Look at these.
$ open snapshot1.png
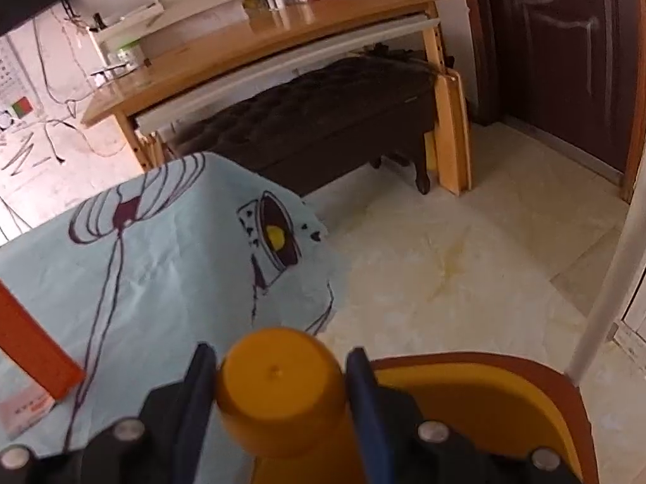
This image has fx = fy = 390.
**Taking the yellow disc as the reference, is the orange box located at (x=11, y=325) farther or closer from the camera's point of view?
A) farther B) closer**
A)

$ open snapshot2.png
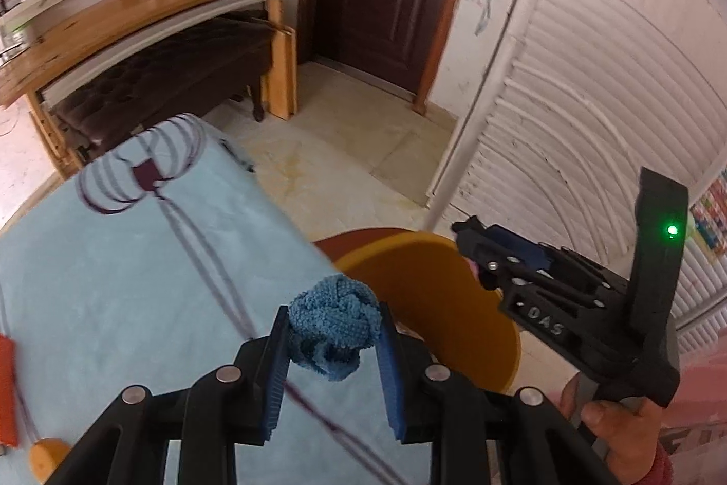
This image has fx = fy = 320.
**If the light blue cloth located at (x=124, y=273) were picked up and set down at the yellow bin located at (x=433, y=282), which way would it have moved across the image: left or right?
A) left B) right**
B)

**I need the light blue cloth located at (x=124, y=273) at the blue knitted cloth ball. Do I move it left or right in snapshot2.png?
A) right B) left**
A)

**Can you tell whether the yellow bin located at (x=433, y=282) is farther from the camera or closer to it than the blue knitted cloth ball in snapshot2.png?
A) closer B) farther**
B)

